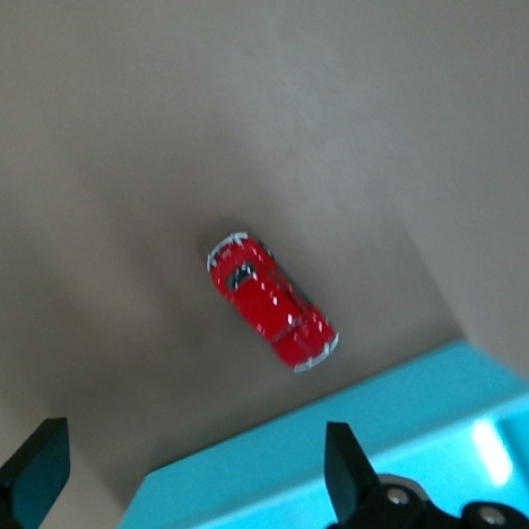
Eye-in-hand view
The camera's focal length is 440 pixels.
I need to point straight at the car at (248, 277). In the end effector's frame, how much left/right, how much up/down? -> Right by 25 millimetres, up by 40 millimetres.
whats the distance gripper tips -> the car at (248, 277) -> 153 millimetres.
